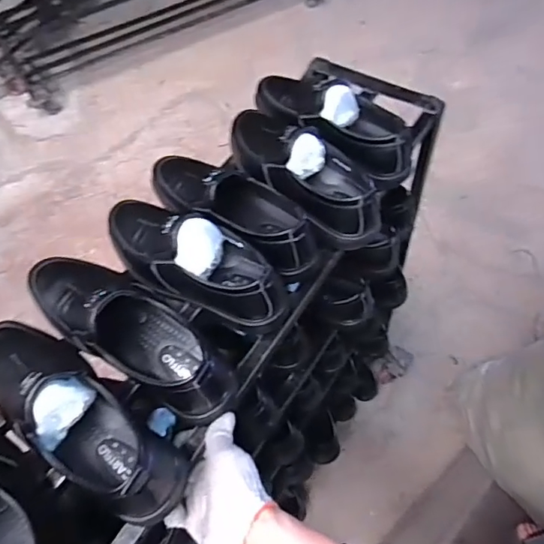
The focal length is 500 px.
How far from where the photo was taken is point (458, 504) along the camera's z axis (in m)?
1.448

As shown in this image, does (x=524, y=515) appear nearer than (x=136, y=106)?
Yes

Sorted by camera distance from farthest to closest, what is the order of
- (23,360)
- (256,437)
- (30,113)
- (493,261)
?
(30,113) → (493,261) → (256,437) → (23,360)

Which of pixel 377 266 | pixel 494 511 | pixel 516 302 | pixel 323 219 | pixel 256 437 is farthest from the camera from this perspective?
pixel 516 302

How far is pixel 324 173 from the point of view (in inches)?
26.93

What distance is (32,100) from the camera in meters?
2.500

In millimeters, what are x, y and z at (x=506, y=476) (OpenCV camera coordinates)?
(639, 559, 1355)

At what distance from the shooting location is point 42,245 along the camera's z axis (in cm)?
206.7

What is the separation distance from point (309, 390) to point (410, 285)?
1227 mm

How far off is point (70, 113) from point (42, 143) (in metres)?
0.225

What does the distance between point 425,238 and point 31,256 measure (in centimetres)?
157.4

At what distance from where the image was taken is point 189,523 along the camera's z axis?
0.527m

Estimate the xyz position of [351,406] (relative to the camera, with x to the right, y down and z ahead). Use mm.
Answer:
(233, 393, 1466)

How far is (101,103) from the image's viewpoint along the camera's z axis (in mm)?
2599

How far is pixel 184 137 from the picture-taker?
2393 mm

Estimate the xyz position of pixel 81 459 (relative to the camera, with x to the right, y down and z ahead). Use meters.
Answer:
(-0.198, 0.195, 0.526)

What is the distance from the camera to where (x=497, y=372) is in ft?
4.889

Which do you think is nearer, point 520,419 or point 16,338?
point 16,338

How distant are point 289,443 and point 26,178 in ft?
6.274

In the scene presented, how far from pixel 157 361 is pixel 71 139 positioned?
2.189 m

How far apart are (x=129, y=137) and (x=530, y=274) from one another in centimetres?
188.6

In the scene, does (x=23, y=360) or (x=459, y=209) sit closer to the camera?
(x=23, y=360)

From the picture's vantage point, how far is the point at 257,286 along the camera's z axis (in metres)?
0.542
